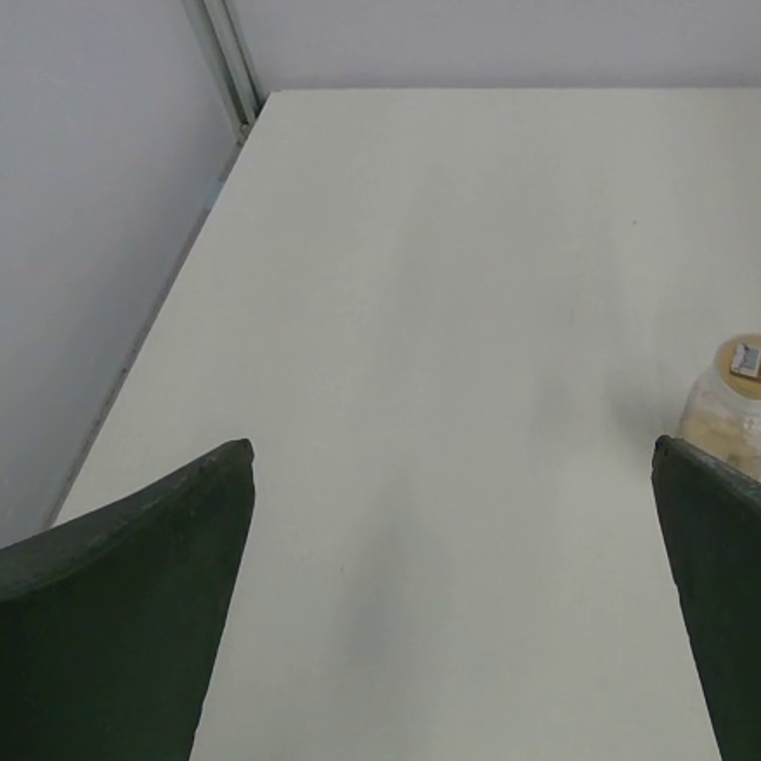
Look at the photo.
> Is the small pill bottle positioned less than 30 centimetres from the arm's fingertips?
Yes
